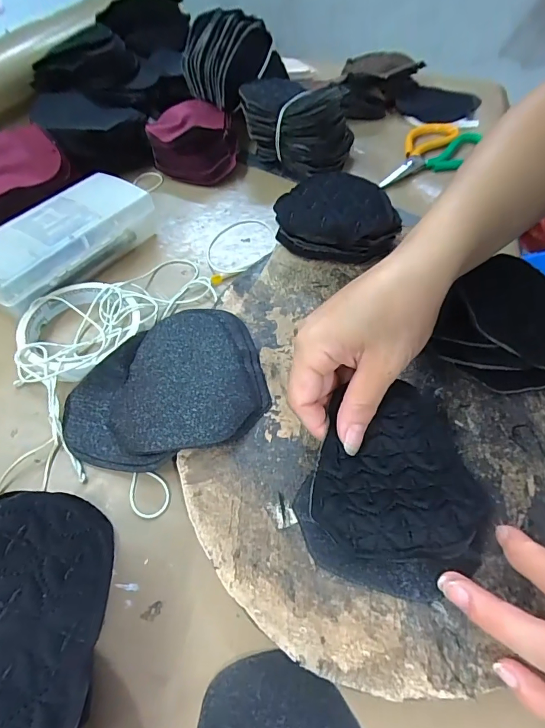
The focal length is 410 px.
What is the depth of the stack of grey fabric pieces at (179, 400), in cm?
28.4
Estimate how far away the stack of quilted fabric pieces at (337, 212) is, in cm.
38.5
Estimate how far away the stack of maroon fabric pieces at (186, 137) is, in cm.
47.6
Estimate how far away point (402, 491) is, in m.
0.23
